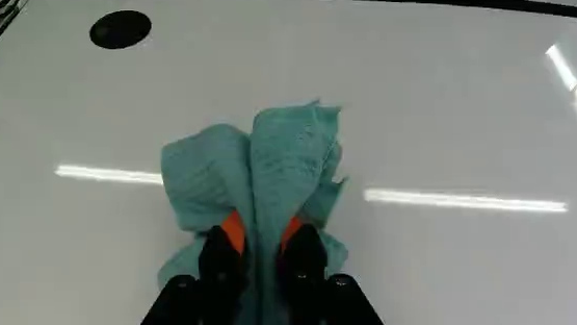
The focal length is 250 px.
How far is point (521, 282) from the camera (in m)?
0.212
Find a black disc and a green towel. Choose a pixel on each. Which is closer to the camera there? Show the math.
Black disc: pixel (120, 30), depth ≈ 36.0 cm
Green towel: pixel (271, 174), depth ≈ 15.6 cm
Compare the depths: 15.6 < 36.0
Closer: green towel
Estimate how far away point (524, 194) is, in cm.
25.0
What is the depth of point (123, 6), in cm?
38.6
